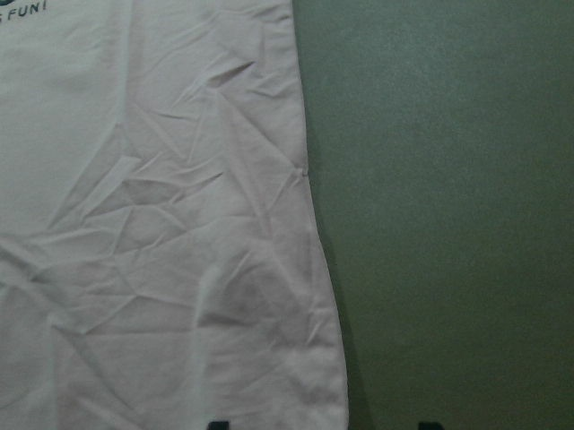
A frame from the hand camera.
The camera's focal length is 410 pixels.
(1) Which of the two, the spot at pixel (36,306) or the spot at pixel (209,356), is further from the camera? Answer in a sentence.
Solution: Of the spot at pixel (36,306) and the spot at pixel (209,356), the one sitting further away is the spot at pixel (36,306).
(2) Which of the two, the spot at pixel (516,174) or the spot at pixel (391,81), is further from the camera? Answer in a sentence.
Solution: Of the spot at pixel (516,174) and the spot at pixel (391,81), the one sitting further away is the spot at pixel (391,81).
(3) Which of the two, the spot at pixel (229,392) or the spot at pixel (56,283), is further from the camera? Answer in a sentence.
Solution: Of the spot at pixel (229,392) and the spot at pixel (56,283), the one sitting further away is the spot at pixel (56,283).
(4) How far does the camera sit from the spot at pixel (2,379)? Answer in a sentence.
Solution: In camera coordinates, the spot at pixel (2,379) has a depth of 213 millimetres.
